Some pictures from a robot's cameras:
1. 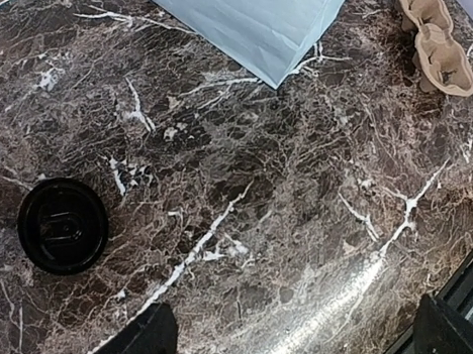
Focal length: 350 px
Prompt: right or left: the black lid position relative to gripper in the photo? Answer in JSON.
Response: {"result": "left"}

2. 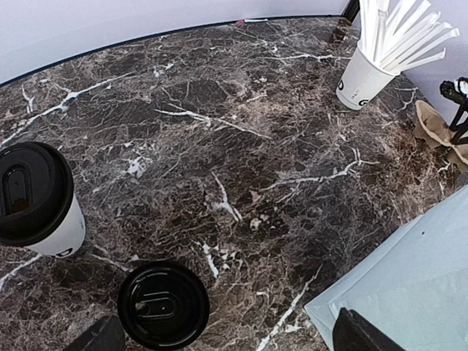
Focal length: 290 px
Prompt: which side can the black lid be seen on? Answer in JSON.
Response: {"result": "left"}

